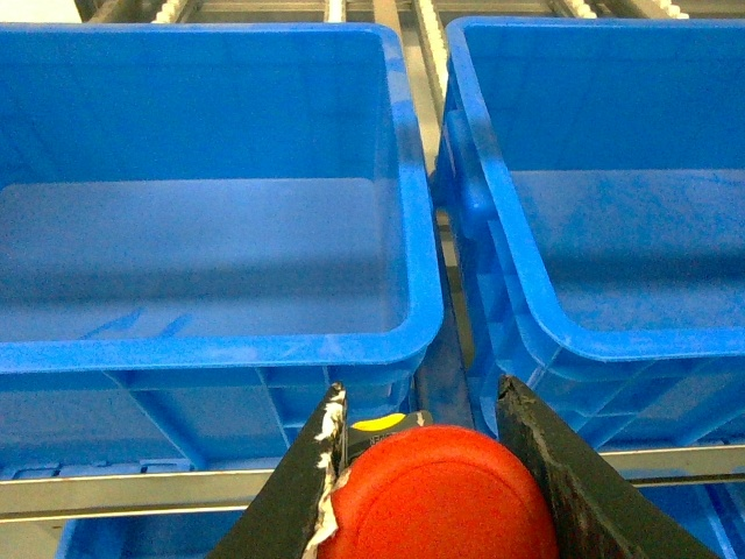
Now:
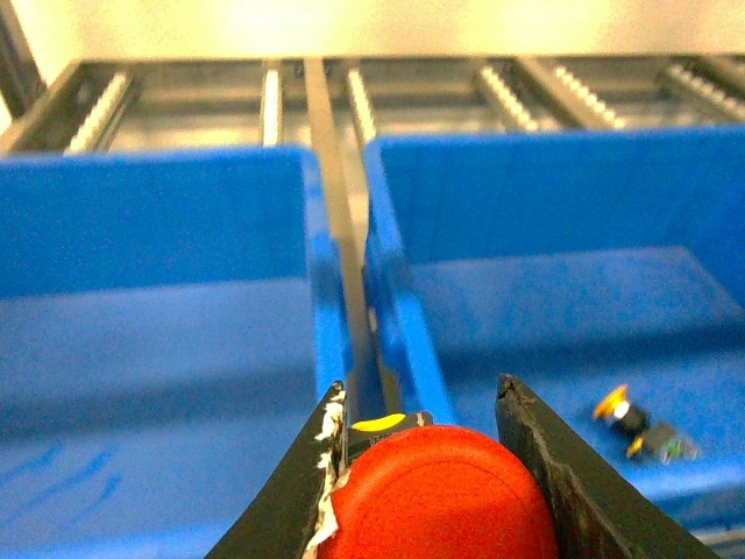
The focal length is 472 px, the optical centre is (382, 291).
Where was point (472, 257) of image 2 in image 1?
[544, 166]
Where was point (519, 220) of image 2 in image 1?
[601, 125]
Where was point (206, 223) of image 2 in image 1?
[279, 107]
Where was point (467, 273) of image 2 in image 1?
[538, 182]
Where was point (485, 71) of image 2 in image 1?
out of view
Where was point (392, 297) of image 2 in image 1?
[479, 163]
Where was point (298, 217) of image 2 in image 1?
[371, 105]
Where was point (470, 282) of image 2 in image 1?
[541, 191]
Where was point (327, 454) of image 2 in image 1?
on the gripper
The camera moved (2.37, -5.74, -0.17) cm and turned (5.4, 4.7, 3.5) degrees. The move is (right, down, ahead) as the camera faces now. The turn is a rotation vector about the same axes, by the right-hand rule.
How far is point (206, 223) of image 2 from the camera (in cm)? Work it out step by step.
In image 1: (279, 107)
Lens distortion: small
With the camera's turn undone = (279, 107) rotated by (-5.4, -4.7, -3.5) degrees = (232, 161)
Shift in y = 161 - 223 = -62 px
Pixels from centre = 161 - 291 = -130 px
Depth = (focal length · move down - pixels from centre · move ahead) / shift = (472 · (-5.74) - (-130) · (-0.17)) / (-62) = (-2709.28 - 22.1) / (-62) = -2731.38 / (-62) = 44.1 cm
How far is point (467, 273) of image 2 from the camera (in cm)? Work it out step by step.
In image 1: (538, 182)
Lens distortion: small
With the camera's turn undone = (538, 182) rotated by (-5.4, -4.7, -3.5) degrees = (488, 222)
Shift in y = 222 - 273 = -51 px
Pixels from centre = 222 - 291 = -69 px
Depth = (focal length · move down - pixels from centre · move ahead) / shift = (472 · (-5.74) - (-69) · (-0.17)) / (-51) = (-2709.28 - 11.73) / (-51) = -2721.01 / (-51) = 53.4 cm
